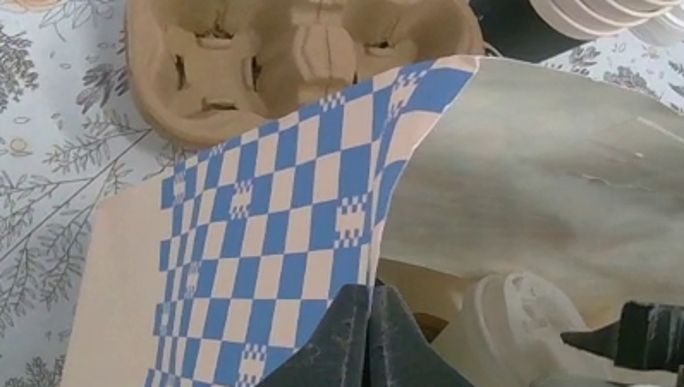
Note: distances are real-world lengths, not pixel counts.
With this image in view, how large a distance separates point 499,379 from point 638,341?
118 mm

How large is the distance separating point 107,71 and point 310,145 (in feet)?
0.958

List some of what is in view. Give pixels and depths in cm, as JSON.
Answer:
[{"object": "bag", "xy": [253, 241], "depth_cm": 18.7}]

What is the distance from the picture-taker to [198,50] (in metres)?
0.444

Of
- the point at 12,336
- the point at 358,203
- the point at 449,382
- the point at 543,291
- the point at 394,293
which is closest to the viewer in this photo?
the point at 449,382

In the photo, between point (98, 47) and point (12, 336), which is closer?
point (12, 336)

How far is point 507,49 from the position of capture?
0.497 metres

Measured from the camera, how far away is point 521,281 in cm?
35.4

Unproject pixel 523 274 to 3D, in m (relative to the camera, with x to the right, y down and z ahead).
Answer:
(0.089, 0.039, 0.356)

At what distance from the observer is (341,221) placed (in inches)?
6.38

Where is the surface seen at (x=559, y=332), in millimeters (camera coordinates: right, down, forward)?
(103, 65, 342)

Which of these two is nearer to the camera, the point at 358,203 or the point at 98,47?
the point at 358,203

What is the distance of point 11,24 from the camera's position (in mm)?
425

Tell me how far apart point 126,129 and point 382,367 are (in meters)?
0.367

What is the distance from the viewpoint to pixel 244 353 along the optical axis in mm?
174

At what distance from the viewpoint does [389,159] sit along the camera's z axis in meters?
0.159

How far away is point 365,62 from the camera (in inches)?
19.00
